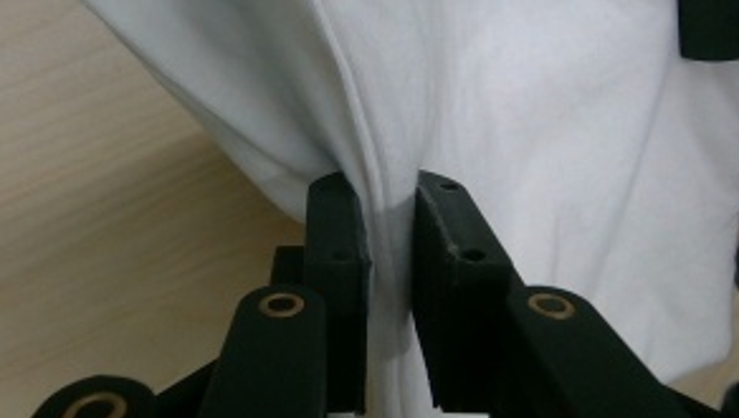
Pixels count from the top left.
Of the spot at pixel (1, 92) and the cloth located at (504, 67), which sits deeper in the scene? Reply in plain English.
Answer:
That's the spot at pixel (1, 92).
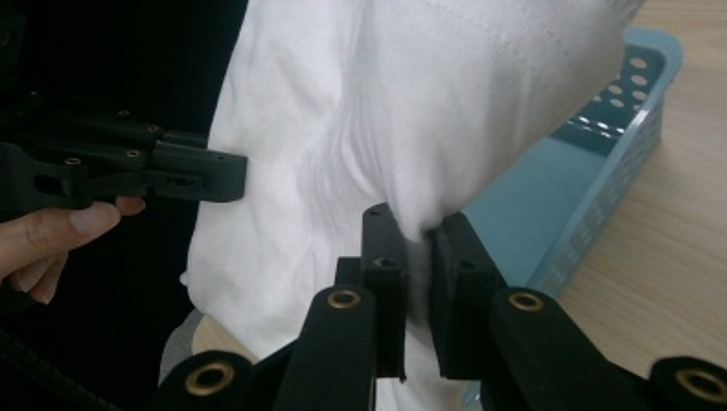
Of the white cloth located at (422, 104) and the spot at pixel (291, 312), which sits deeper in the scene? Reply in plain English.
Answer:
That's the spot at pixel (291, 312).
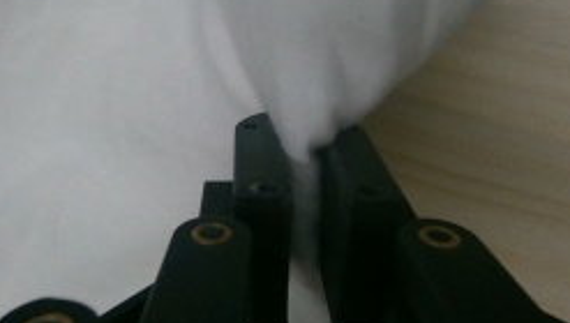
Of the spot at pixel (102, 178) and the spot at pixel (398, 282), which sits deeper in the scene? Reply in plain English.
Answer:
That's the spot at pixel (102, 178).
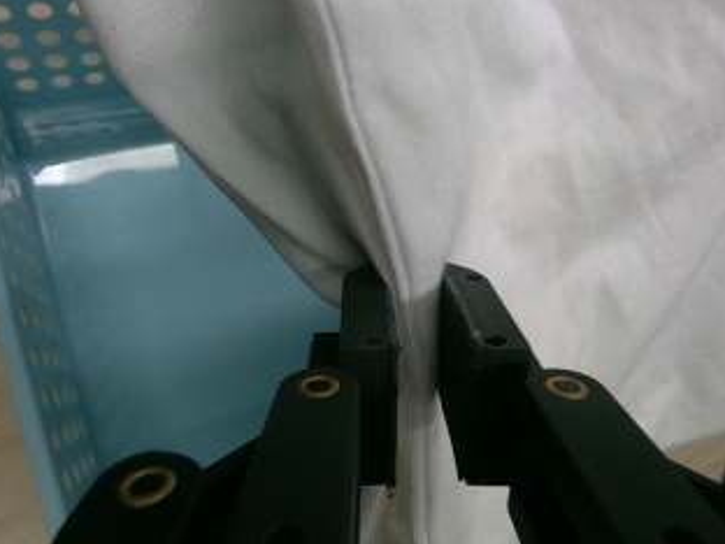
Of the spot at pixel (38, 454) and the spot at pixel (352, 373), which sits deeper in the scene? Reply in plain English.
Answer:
That's the spot at pixel (38, 454).
